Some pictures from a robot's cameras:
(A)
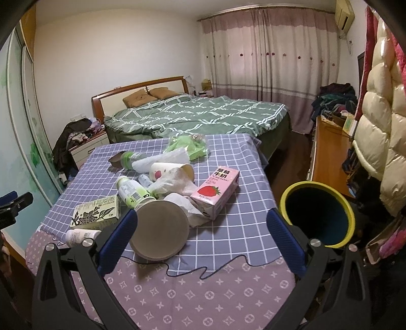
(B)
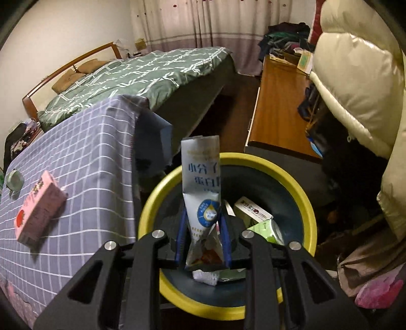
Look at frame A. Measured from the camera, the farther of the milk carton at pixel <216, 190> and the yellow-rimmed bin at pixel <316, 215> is the yellow-rimmed bin.
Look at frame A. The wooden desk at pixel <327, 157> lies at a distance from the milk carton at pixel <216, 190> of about 0.849 meters.
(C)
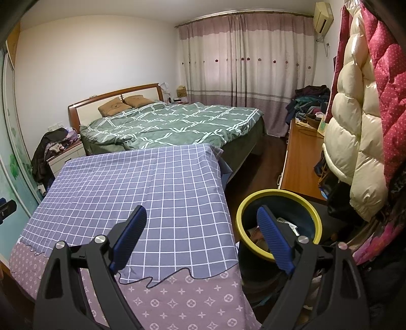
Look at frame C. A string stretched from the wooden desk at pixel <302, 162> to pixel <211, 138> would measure 0.610 meters.
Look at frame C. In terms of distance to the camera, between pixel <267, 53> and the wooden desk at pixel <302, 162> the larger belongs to pixel <267, 53>.
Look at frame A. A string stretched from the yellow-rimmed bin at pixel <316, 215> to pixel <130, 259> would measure 0.522 meters.
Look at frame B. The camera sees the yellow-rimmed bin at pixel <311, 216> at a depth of 0.162 meters.
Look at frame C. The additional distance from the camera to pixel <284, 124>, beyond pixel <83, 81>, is 0.853 meters.
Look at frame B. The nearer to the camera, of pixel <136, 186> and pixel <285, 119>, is pixel <136, 186>.
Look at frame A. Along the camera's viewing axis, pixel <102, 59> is 1.610 meters out.
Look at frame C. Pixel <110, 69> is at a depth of 1.919 meters.
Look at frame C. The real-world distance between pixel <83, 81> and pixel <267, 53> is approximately 3.107 meters.
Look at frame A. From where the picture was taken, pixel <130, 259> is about 0.203 meters away.
